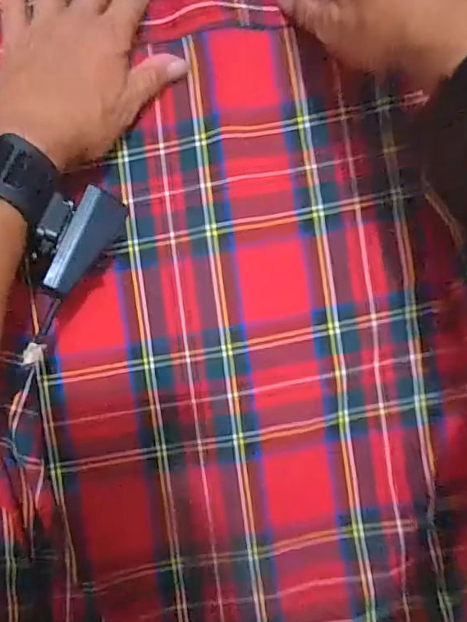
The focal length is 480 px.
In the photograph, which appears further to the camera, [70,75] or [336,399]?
[336,399]

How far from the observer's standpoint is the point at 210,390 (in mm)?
347

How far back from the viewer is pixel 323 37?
0.33m

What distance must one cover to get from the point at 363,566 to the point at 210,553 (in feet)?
0.37

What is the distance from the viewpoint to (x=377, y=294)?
36.4 centimetres

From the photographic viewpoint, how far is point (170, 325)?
1.150 feet

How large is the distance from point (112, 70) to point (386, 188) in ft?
0.69

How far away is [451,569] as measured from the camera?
0.35 m

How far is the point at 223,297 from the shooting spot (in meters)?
0.35

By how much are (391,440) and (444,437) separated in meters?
0.04

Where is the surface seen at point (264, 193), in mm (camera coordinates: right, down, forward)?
(21, -85, 359)

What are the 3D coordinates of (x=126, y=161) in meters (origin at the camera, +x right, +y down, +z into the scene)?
(-0.080, -0.109, 0.352)

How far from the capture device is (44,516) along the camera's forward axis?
334mm

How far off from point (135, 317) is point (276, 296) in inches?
4.15

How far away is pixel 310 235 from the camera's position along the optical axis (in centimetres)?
36.4

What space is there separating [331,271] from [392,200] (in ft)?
0.23

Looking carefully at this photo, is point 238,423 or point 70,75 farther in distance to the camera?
point 238,423

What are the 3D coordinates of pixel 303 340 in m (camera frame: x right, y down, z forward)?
(0.050, 0.024, 0.358)

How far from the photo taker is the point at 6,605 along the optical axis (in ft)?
1.07

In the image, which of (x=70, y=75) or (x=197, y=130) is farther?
(x=197, y=130)

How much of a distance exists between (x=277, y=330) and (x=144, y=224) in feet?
0.41
